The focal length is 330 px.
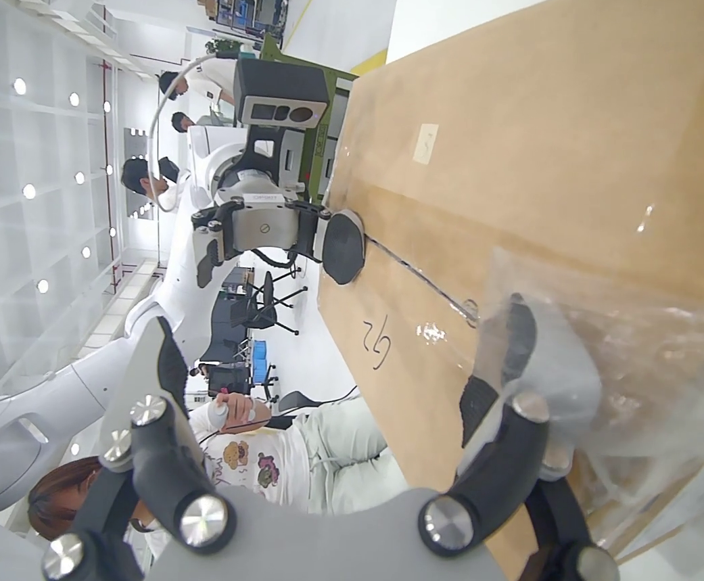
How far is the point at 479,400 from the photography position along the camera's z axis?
0.294 ft

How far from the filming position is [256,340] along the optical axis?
464.1 centimetres

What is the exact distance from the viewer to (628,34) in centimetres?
8.7

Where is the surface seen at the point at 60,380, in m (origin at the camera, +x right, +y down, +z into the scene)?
(-0.409, 0.126, 0.413)

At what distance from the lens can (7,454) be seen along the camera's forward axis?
13.61 inches

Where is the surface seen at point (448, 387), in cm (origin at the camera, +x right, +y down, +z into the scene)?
(4.7, 4.9, 16.1)

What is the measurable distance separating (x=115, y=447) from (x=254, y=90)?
0.736 ft

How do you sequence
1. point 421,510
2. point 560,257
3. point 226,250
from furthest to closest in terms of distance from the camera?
1. point 226,250
2. point 560,257
3. point 421,510

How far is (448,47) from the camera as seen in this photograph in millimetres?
165

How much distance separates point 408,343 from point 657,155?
0.469ft

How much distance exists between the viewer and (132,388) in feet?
0.279

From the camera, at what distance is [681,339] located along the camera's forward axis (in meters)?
0.072

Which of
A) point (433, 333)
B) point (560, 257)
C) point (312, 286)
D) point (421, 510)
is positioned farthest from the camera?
point (312, 286)

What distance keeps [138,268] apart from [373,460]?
6.781 m

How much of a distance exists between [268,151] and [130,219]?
7.130 meters

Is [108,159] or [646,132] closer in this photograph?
[646,132]

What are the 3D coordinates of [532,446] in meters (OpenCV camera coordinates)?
(0.037, 0.032, 0.064)

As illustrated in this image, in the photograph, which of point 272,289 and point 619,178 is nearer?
point 619,178

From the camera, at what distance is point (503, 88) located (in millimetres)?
131

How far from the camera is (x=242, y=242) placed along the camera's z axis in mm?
267

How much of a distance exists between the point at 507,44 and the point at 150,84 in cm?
787.5

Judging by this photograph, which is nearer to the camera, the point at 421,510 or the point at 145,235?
the point at 421,510

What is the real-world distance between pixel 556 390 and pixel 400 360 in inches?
5.38
